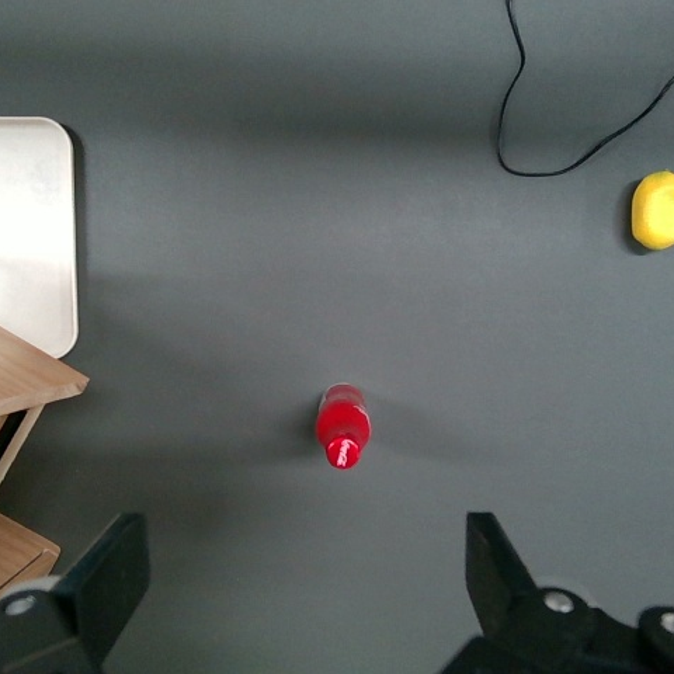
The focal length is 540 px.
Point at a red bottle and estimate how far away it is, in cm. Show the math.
Location: (343, 420)
Edges: (316, 426), (369, 426)
Apparent span = 369 - 316 = 53 px
Actual span ≈ 4.9 cm
Depth = focal length * actual span / apparent span = 540 * 4.9 / 53 = 49.9 cm
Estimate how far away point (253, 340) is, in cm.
61.7
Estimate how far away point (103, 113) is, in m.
0.595
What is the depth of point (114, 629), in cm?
11.8
